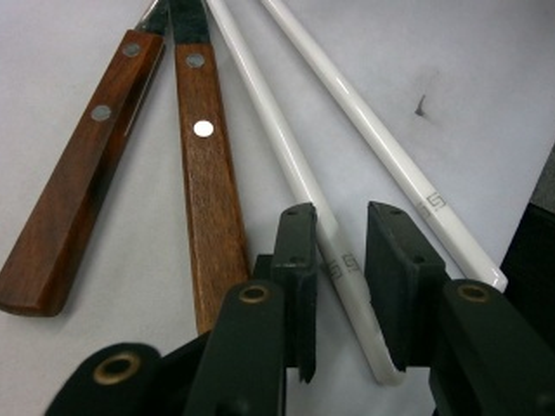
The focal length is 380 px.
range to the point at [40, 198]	0.113 metres.
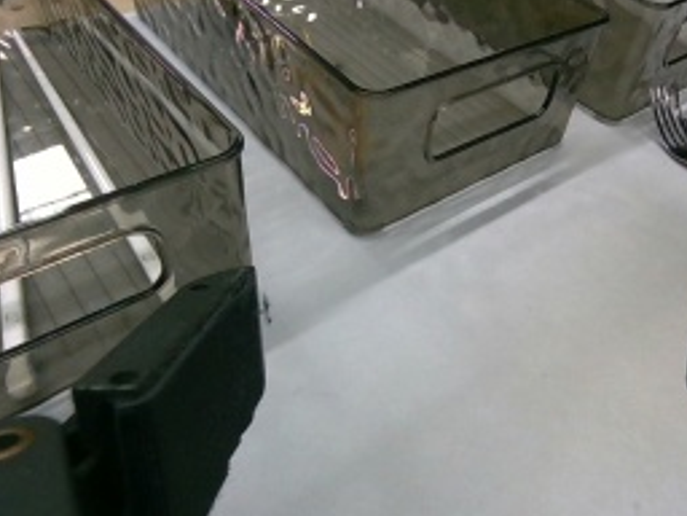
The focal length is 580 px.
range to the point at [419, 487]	0.192 metres.
